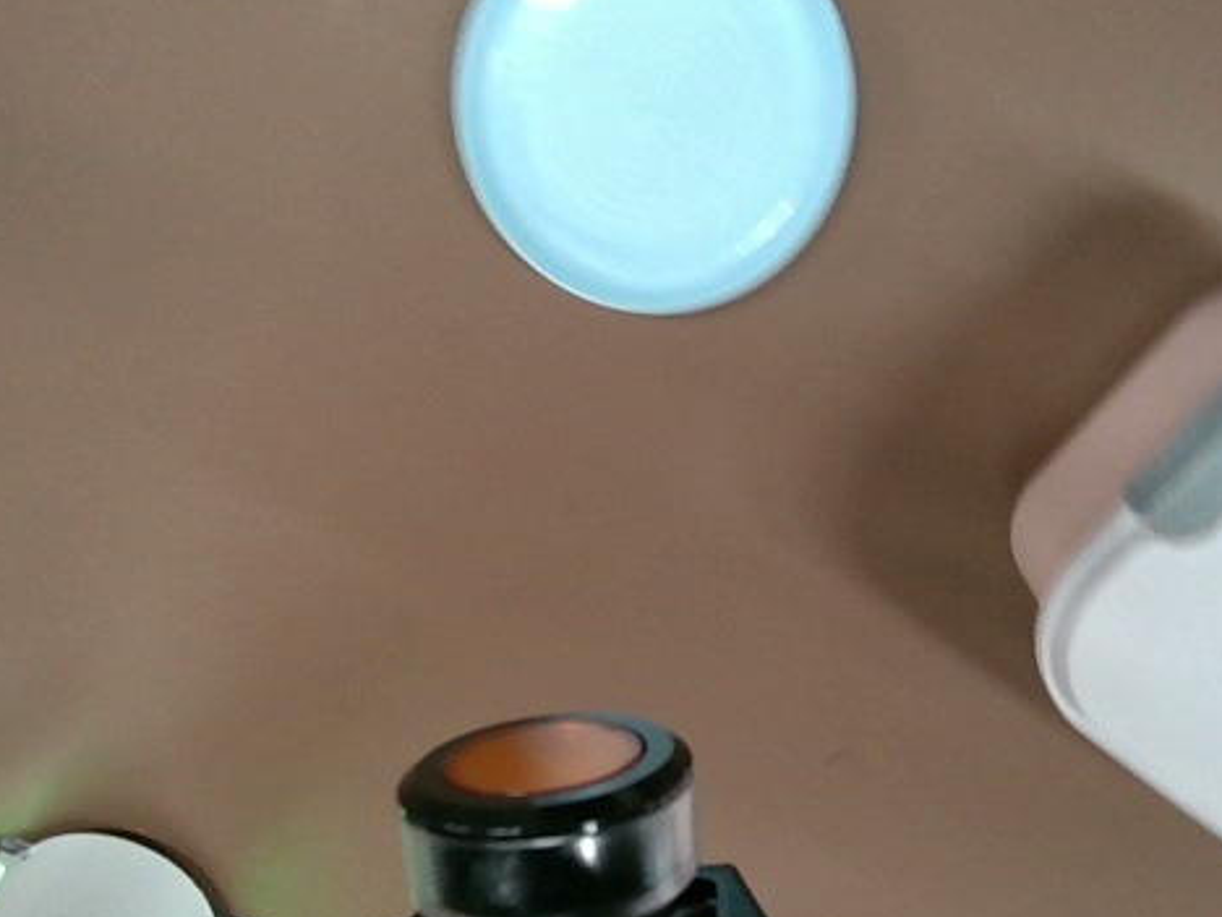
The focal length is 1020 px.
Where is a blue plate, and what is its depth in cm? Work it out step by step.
Pixel: (656, 77)
Endpoints: (455, 120), (855, 120)
Span in pixels = 855 - 455 = 400 px
Physical span: about 19.0 cm
Depth = focal length * physical span / span in pixels = 1020 * 19.0 / 400 = 48.5 cm
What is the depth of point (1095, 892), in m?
0.681
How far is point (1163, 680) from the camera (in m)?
0.438
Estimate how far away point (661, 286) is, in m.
0.517
